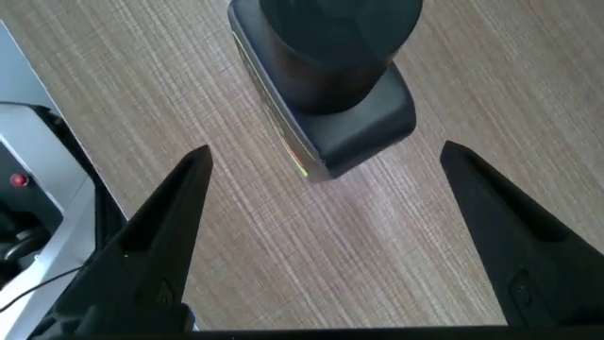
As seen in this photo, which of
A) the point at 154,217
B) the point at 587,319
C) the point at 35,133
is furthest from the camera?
the point at 35,133

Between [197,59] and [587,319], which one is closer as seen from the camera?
[587,319]

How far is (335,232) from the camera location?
0.629 ft

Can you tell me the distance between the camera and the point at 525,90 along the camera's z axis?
0.20 m

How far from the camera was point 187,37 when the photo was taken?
0.20 metres

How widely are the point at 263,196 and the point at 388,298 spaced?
0.330ft

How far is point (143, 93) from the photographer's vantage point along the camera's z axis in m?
0.19

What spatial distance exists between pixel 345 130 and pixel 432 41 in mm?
146

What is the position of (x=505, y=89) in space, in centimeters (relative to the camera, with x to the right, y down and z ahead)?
(13.6, -5.3, 20.2)

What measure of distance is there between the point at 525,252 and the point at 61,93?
9.66 inches

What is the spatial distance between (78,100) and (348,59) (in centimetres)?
19.4

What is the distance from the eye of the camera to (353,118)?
0.10 metres

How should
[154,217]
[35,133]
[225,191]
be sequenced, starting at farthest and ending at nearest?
[35,133], [225,191], [154,217]

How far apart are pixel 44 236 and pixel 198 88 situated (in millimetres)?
758

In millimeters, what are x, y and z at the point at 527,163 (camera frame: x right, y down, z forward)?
(149, -3, 200)

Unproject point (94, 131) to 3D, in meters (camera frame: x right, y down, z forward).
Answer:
(-0.128, -0.023, 0.189)

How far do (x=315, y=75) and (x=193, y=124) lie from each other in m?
0.14

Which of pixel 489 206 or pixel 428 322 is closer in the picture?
pixel 489 206

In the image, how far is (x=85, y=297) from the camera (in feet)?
0.21

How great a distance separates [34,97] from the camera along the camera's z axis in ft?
2.31

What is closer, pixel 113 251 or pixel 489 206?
pixel 113 251

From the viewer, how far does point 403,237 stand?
0.635ft

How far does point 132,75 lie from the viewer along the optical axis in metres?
0.19
